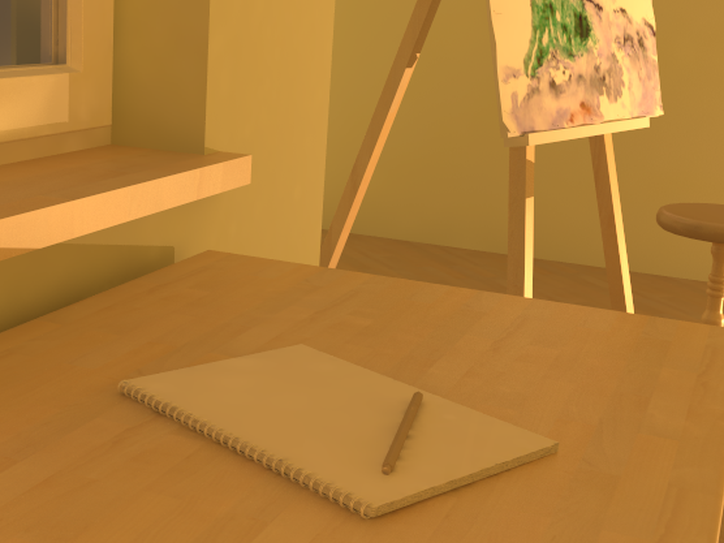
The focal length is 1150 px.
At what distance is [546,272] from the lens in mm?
4731

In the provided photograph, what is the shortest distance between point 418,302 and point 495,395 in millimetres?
306

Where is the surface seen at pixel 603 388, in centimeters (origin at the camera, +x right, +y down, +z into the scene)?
(22, 11, 108)

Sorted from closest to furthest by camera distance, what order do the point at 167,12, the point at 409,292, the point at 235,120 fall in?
the point at 409,292 < the point at 167,12 < the point at 235,120

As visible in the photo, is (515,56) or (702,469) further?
(515,56)

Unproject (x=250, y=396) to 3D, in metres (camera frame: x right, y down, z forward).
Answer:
(-0.09, 0.10, 0.97)

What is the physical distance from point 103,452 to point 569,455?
360mm

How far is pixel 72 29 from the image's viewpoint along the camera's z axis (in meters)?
1.45

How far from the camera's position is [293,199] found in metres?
1.88

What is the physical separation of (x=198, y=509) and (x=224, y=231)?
35.6 inches

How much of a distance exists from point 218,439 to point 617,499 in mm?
299

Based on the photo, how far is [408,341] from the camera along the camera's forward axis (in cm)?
118

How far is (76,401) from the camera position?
95 cm

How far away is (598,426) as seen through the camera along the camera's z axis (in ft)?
3.24

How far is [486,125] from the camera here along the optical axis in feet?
16.2

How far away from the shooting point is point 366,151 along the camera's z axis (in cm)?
366

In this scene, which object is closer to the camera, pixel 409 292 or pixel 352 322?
pixel 352 322

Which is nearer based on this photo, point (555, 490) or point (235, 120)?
point (555, 490)

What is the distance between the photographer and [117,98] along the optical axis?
1.58m

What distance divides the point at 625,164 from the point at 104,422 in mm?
4114

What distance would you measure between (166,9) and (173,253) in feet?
1.08

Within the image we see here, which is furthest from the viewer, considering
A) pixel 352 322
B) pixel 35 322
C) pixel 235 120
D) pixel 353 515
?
pixel 235 120

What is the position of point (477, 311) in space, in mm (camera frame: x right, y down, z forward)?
(129, 45, 1315)
